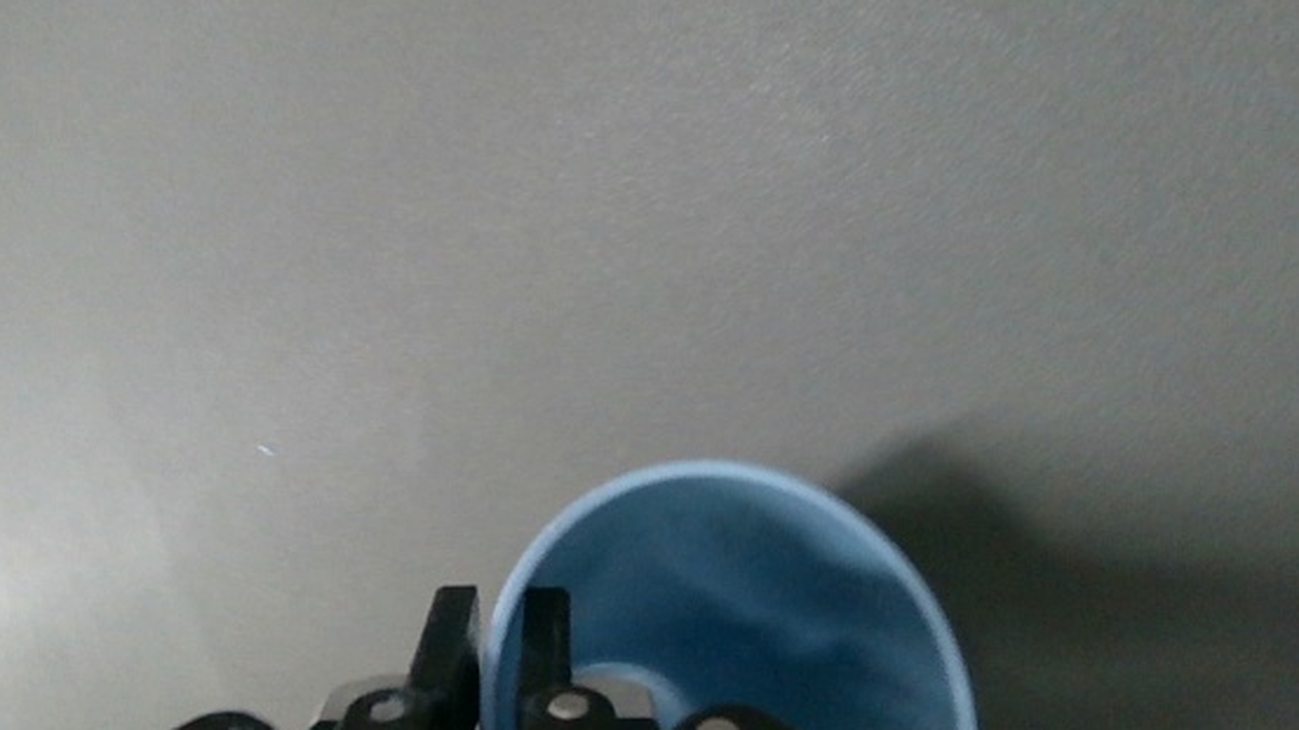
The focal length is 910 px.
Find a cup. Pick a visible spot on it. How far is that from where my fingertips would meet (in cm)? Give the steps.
Where the fingertips would meet: at (504, 680), depth ≈ 16.4 cm
Cup: at (724, 583), depth ≈ 18.5 cm
Forward = object depth − fingertip depth = 18.5 − 16.4 = 2.1 cm
Right of the fingertips ≈ 4.4 cm
Down from the fingertips ≈ -1.2 cm
Distance = √(forward² + right² + down²) = √(2.1² + 4.4² + (-1.2)²) = 5.0 cm
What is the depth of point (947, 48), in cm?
16.3
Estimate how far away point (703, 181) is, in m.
0.204
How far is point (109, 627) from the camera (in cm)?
54.8
